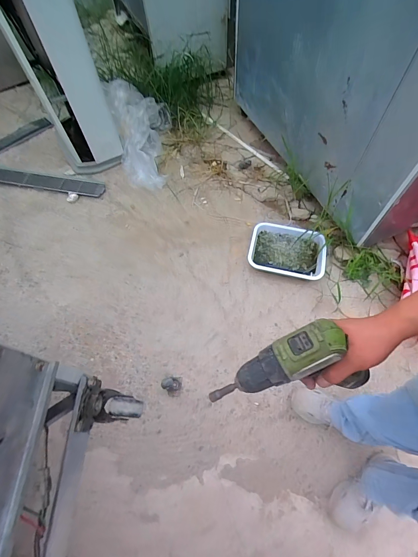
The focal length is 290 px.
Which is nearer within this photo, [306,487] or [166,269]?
[306,487]

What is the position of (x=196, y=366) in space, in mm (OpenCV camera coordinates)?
(-47, 331, 1095)

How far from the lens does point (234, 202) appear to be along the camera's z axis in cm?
143.7

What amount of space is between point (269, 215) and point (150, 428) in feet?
3.378

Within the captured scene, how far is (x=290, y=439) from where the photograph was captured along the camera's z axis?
97.7 cm

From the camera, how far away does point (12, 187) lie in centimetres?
149.6

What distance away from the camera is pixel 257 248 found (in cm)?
127.6

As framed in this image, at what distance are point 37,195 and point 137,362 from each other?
102.2 cm

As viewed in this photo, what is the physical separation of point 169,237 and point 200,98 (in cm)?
88.1

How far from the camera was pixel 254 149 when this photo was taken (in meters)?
1.525

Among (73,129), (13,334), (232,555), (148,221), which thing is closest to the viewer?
(232,555)

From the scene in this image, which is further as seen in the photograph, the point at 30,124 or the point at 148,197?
the point at 30,124

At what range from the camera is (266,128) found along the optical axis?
1.427 m

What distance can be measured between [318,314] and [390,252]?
42.7 centimetres

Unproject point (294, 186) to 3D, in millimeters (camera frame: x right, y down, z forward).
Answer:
(409, -442, 1397)

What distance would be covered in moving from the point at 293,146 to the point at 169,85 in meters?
0.710

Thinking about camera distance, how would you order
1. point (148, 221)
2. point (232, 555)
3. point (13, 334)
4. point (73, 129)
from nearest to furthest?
point (232, 555), point (13, 334), point (148, 221), point (73, 129)

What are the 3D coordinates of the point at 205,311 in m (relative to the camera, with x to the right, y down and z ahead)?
(-0.014, 0.137, 1.200)

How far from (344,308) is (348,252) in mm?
235

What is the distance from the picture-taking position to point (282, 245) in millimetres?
1267

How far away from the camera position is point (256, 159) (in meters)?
1.511

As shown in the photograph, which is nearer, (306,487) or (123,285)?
(306,487)

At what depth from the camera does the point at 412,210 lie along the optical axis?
41.52 inches
